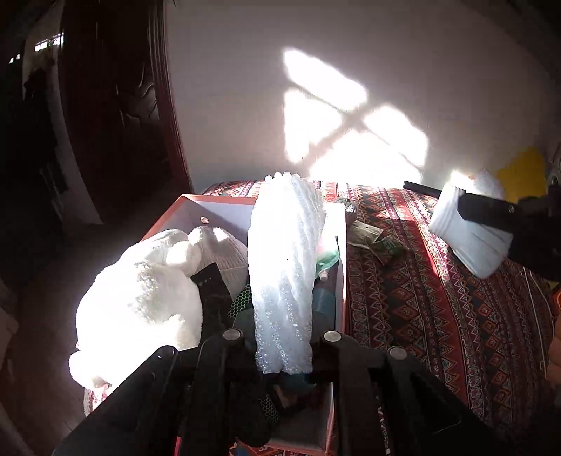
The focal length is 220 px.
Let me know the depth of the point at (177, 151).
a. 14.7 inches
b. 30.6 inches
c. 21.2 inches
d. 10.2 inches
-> b
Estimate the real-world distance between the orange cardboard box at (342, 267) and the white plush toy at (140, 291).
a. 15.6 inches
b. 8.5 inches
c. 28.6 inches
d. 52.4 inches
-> b
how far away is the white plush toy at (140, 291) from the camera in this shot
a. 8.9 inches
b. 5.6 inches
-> b
